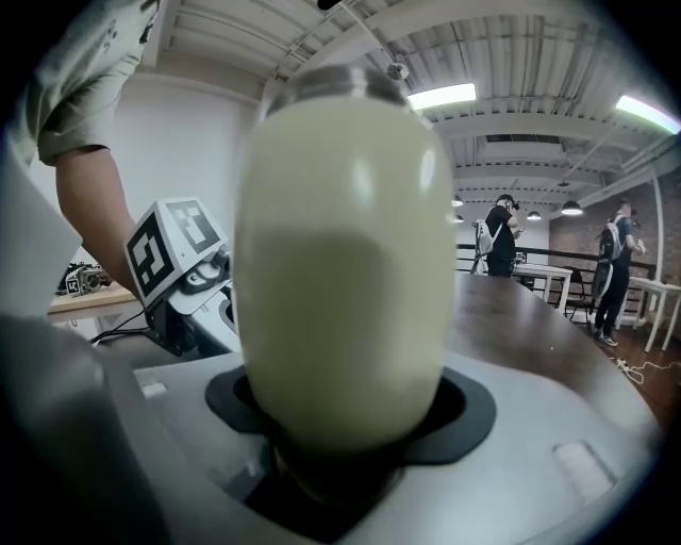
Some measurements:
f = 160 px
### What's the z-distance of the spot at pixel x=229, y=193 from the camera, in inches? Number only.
50.3

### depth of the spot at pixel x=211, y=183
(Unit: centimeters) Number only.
112.7

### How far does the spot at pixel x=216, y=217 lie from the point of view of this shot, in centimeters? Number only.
122.7

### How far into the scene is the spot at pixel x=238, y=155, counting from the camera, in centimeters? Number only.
125.5

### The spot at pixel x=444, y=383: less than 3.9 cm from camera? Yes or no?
no

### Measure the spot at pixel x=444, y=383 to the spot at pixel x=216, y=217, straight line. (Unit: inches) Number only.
70.2

